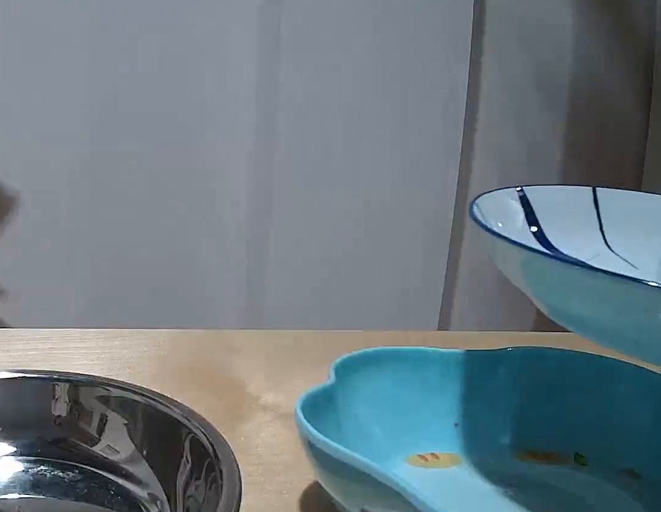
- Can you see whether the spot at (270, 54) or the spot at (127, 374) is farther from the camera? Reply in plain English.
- It's the spot at (270, 54).
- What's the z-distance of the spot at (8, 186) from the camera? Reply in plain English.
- About 4.8 feet.
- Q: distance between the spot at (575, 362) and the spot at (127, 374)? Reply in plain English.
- Close to 0.9 feet.
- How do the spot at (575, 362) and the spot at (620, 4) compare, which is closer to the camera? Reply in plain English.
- Looks like the spot at (575, 362).
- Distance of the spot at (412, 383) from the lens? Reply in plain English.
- Maybe 1.0 feet.
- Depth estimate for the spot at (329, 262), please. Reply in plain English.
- Roughly 5.3 feet from the viewpoint.
